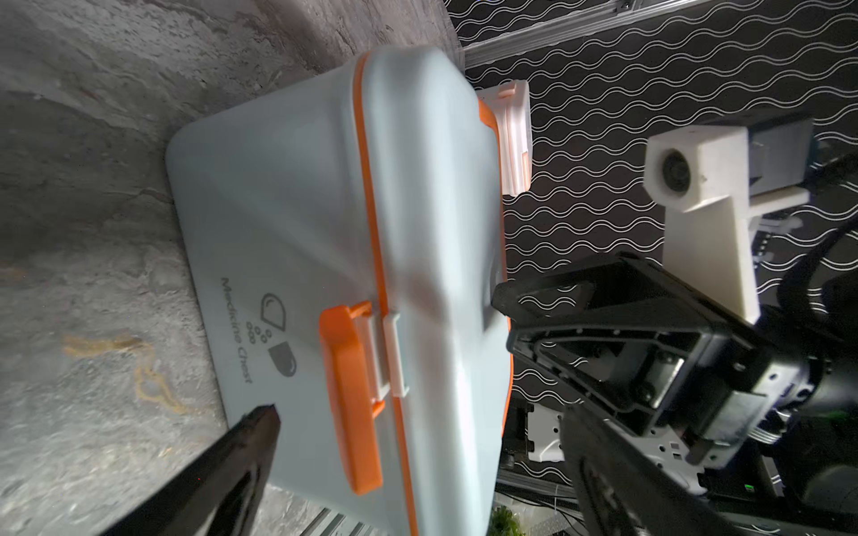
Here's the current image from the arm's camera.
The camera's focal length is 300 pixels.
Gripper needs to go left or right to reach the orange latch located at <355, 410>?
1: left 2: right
1
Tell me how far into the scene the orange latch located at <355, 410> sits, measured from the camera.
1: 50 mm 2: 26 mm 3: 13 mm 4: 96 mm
4
